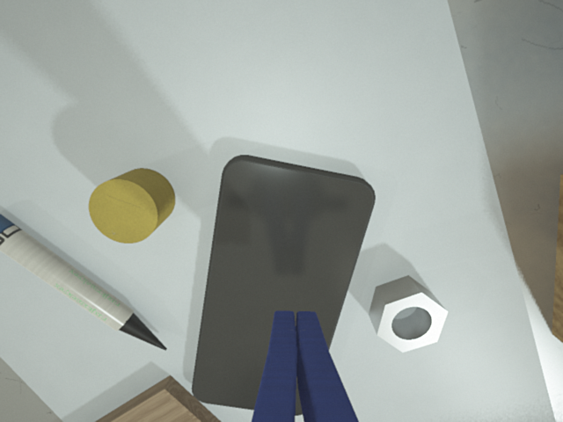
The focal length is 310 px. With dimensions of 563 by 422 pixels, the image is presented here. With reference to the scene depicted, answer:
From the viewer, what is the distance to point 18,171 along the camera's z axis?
0.489 ft

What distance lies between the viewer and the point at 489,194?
0.154m

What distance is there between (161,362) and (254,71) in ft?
0.564

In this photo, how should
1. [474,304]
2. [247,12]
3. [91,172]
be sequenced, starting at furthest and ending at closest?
[474,304]
[91,172]
[247,12]

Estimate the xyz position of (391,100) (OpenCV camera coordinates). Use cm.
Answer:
(4.9, -5.0, 14.0)

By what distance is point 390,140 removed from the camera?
0.145 m

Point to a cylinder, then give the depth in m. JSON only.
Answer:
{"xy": [132, 205], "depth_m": 0.130}

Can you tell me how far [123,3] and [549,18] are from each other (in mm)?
177

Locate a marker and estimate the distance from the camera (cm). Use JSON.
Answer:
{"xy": [71, 282], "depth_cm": 15.6}

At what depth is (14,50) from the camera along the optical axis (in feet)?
0.434

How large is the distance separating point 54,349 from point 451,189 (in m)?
0.239

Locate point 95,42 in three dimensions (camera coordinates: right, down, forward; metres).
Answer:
(-0.079, -0.071, 0.132)

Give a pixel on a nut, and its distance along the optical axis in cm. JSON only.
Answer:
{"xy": [411, 325], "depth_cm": 17.0}

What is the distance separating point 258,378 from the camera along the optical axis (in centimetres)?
18.1

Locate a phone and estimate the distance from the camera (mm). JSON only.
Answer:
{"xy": [274, 265], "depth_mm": 157}

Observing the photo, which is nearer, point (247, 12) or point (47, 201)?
point (247, 12)

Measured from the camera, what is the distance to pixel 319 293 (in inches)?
6.39

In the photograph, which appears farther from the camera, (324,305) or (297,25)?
(324,305)

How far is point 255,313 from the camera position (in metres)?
0.166

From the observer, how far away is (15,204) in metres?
0.154

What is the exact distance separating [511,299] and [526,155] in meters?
0.081
